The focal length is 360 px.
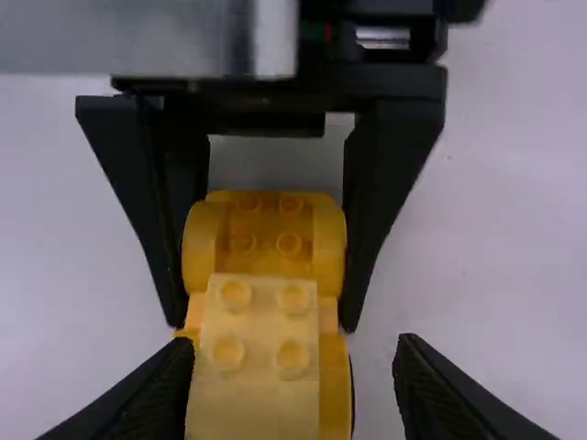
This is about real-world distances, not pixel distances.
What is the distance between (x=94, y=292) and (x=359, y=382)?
4.34 inches

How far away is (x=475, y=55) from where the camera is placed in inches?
8.17

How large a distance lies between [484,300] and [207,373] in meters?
0.113

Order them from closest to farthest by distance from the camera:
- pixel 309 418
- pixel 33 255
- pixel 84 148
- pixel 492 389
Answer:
1. pixel 309 418
2. pixel 492 389
3. pixel 33 255
4. pixel 84 148

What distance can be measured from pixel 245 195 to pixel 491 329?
108 mm

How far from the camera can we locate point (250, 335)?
3.80 inches

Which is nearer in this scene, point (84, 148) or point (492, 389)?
point (492, 389)

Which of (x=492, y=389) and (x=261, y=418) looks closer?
(x=261, y=418)

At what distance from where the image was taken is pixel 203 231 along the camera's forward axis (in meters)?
0.116

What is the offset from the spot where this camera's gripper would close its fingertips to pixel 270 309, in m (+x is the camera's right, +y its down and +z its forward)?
(-0.008, -0.011, 0.006)

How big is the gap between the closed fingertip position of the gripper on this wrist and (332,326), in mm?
20

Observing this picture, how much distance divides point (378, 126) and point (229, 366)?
0.073 m

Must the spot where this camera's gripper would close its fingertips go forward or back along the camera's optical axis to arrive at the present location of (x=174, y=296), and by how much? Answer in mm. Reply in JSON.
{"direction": "forward", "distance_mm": 26}

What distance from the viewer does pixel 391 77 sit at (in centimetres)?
9.2

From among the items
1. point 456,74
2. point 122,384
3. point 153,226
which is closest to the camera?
point 122,384

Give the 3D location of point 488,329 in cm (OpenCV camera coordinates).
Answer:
(7.6, 4.1, 14.0)

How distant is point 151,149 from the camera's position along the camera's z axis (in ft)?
0.328

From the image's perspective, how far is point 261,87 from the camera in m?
0.095

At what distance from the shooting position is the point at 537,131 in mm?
183

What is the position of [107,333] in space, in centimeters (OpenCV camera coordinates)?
(-7.2, 4.2, 13.8)

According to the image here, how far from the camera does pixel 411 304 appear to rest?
14.4cm

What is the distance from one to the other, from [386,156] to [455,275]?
0.077 m

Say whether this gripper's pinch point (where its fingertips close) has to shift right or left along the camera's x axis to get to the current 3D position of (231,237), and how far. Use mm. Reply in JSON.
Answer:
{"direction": "left", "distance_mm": 22}

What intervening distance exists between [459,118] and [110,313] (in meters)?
0.189

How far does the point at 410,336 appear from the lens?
8.7 centimetres

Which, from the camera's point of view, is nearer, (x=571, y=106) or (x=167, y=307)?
(x=167, y=307)

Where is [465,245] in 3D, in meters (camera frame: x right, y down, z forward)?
(0.074, 0.009, 0.155)
